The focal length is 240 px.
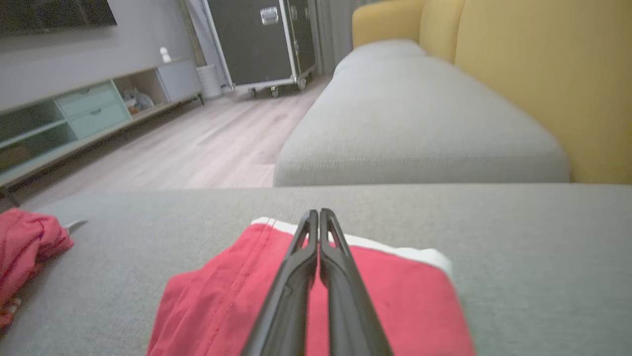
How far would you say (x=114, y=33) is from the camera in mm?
2090

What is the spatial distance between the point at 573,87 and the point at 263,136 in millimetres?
1481

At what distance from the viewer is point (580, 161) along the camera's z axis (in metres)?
0.404

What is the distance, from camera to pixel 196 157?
1.495m

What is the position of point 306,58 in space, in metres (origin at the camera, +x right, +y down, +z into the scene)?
(-0.104, -1.519, 2.636)

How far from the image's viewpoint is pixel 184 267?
227 millimetres

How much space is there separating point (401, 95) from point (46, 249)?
0.733 metres

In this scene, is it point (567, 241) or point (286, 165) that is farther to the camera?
point (286, 165)

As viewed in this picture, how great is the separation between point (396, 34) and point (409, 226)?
2.513 meters

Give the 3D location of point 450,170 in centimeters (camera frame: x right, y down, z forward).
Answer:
(23.2, -4.7, 42.1)

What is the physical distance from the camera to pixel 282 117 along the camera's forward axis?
1.887 meters

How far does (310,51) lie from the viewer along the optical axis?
2.803 metres

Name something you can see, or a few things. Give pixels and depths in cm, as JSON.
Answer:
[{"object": "low cabinet", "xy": [74, 114], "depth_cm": 157.7}]

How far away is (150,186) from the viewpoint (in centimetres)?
126.6

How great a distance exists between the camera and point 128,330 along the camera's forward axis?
18.1 centimetres

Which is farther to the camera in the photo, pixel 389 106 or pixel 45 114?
pixel 45 114

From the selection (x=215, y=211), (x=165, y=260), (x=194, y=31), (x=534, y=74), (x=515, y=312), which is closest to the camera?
(x=515, y=312)

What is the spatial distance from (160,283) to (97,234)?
163 mm
